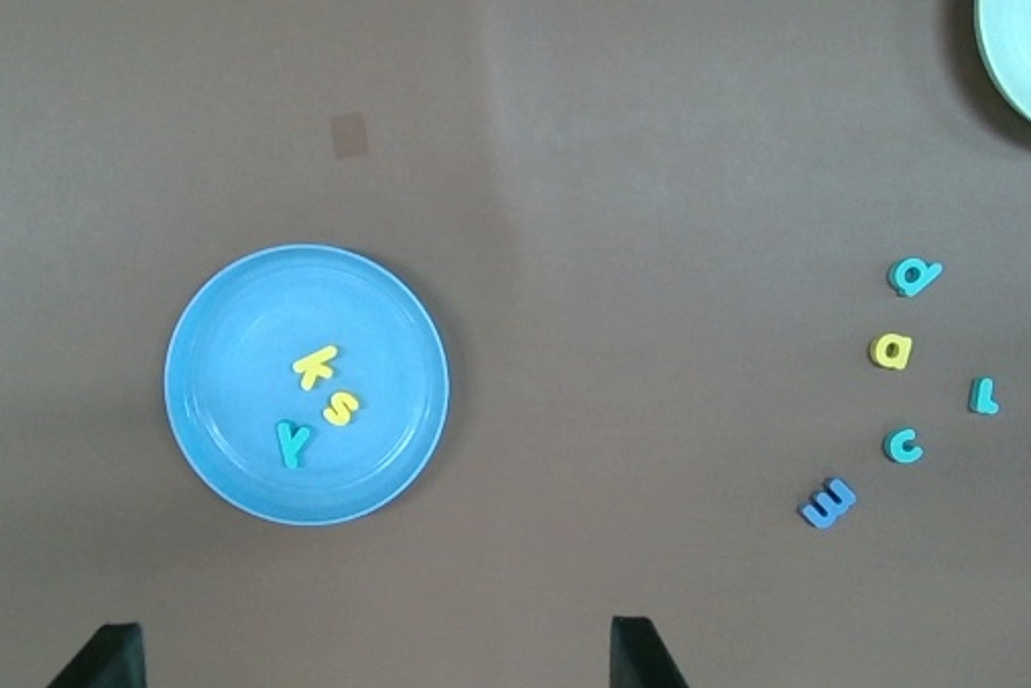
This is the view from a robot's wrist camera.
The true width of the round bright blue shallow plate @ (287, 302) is 197 millimeters.
